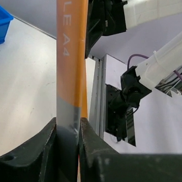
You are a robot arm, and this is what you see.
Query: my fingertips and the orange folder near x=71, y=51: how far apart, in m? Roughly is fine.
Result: 0.07
